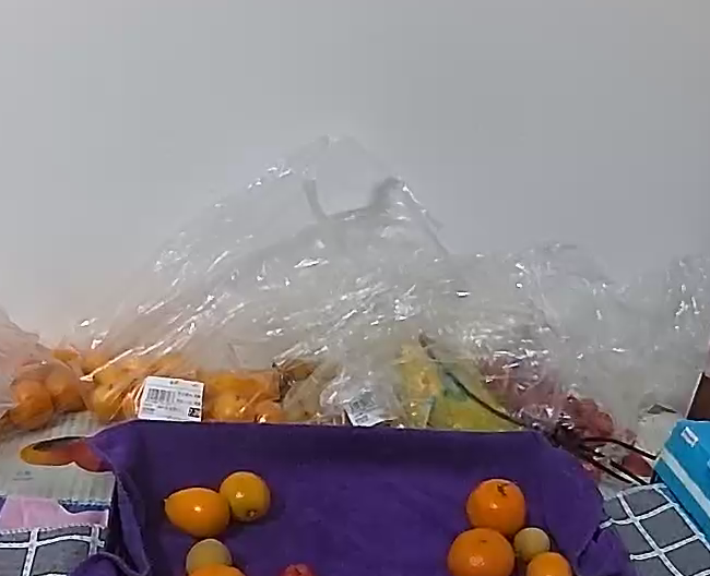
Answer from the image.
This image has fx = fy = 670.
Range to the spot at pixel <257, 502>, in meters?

0.414 m.

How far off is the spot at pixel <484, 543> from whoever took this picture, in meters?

0.391 m.

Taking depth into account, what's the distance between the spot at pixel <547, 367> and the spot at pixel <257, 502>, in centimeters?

26.6 cm.

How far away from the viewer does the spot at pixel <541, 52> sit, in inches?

24.0 in.

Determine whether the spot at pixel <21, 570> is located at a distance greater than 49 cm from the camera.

No.

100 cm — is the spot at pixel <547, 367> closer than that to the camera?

Yes.

